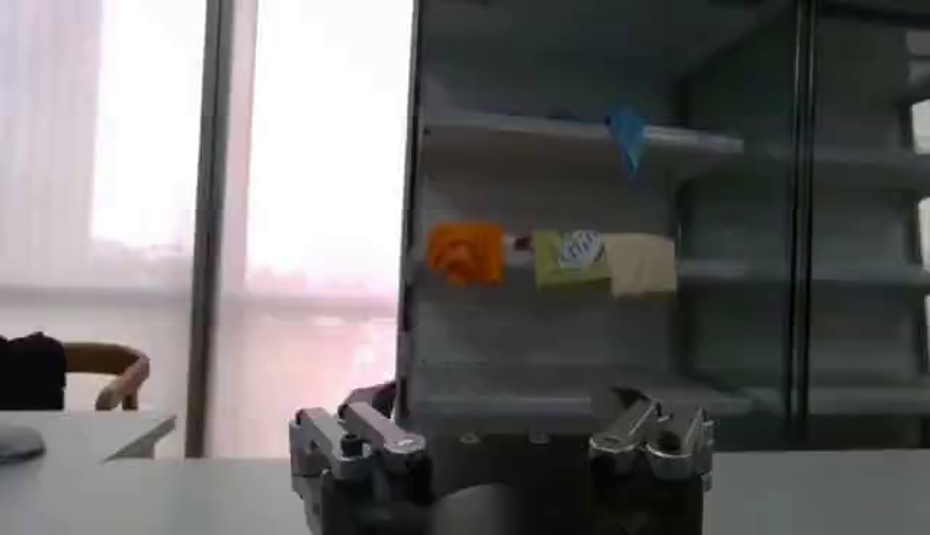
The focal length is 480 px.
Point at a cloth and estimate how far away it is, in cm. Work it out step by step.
Position in the image: (467, 244)
Endpoints: (427, 254), (503, 254)
Apparent size = 503 - 427 = 76 px
True size ≈ 18.3 cm
Distance from the camera = focal length * true size / apparent size = 480 * 18.3 / 76 = 115.6 cm
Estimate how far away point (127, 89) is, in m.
1.66
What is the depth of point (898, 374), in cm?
149.4
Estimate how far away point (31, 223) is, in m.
1.62
